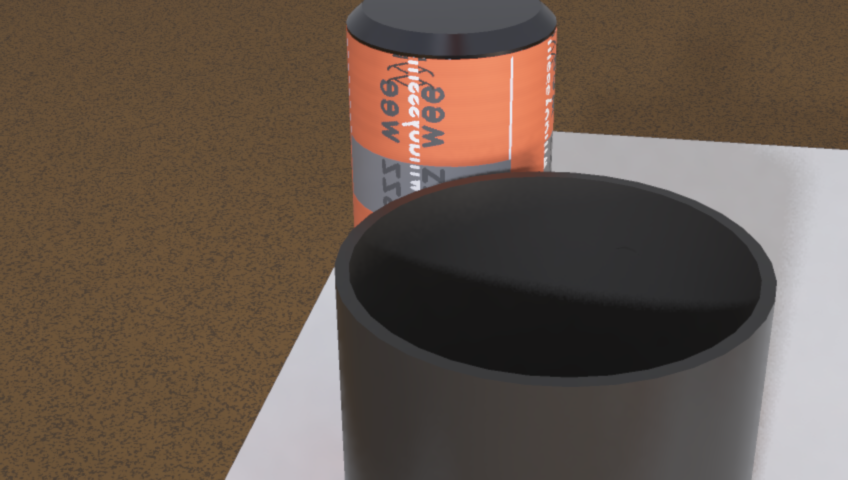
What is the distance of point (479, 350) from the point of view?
0.33 m

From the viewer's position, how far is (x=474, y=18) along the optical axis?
12.53 inches

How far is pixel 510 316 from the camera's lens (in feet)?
1.07

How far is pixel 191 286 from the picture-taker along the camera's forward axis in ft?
3.60

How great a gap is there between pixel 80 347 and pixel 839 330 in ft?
2.31

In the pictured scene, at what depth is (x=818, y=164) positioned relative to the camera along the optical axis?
56.0 centimetres

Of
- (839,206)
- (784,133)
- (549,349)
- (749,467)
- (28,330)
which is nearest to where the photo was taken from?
(749,467)

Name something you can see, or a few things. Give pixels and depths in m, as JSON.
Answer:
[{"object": "mug", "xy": [551, 314], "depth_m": 0.326}]

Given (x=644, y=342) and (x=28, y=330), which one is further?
(x=28, y=330)

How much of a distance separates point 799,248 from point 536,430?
286 mm

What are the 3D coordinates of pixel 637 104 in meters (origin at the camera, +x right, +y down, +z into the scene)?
(0.235, -0.149, 1.441)

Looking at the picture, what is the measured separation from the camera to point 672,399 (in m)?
0.24

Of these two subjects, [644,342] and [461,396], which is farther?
[644,342]

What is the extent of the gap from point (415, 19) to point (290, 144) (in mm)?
1047

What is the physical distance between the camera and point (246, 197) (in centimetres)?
124.5

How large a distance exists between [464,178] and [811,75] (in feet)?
4.25

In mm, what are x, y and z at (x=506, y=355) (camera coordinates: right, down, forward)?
(21, 29, 332)

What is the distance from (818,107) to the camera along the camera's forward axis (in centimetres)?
142.8
